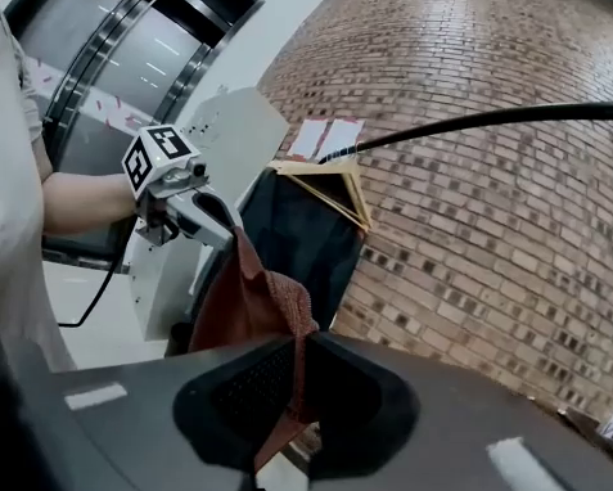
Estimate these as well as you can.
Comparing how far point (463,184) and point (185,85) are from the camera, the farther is point (185,85).
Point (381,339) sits 762 millimetres from the camera.
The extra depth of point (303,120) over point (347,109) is 182 millimetres.
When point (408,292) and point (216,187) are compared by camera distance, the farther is point (216,187).
